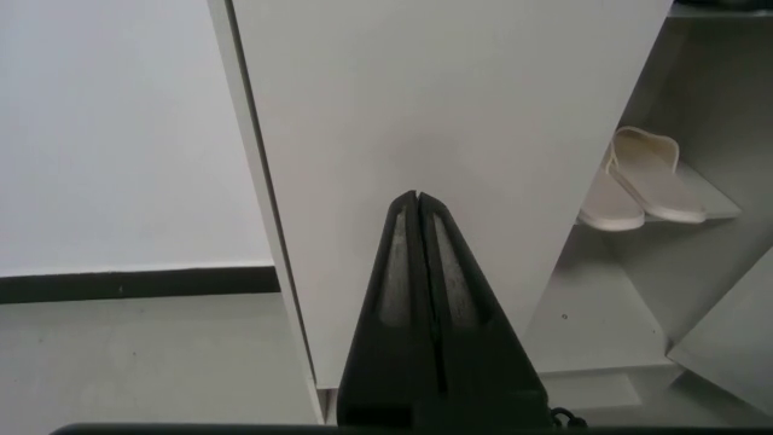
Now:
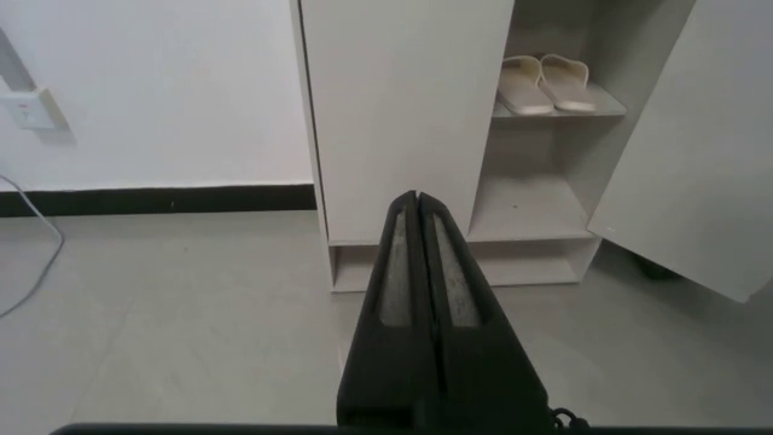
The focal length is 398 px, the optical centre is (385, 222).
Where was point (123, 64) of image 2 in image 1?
[30, 129]
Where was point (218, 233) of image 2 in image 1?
[175, 331]
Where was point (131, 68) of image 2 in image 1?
[41, 134]
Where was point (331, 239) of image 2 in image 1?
[319, 382]
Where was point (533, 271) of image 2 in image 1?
[583, 393]
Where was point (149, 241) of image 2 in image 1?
[84, 343]
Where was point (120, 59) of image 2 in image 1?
[23, 123]
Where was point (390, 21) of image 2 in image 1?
[410, 125]
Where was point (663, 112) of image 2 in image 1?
out of view
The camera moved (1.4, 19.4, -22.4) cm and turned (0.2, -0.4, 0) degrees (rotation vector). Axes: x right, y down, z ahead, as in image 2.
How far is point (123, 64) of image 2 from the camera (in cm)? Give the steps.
In image 1: (30, 129)
Lens distortion: small
With the camera's turn undone = (30, 129) rotated by (-0.2, 0.4, 0) degrees = (35, 131)
Disparity in x = 35 − 123 = -88 px
Pixels from centre = 35 − 385 = -350 px
Depth = (focal length × move right − pixels from centre × move ahead) ÷ disparity = (398 × 1.4 − (-350) × (-22.4)) ÷ (-88) = (557.2 − 7840) ÷ (-88) = -7282.8 ÷ (-88) = 82.8 cm
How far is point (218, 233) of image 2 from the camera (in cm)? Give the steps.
In image 1: (175, 331)
Lens distortion: small
With the camera's turn undone = (175, 331) rotated by (-0.2, 0.4, 0) degrees = (178, 332)
Disparity in y = 332 − 233 = 99 px
Pixels from centre = 332 − 222 = 110 px
Depth = (focal length × move down − pixels from centre × move ahead) ÷ disparity = (398 × 19.4 − 110 × (-22.4)) ÷ 99 = (7721.2 − (-2464)) ÷ 99 = 10185.2 ÷ 99 = 102.9 cm
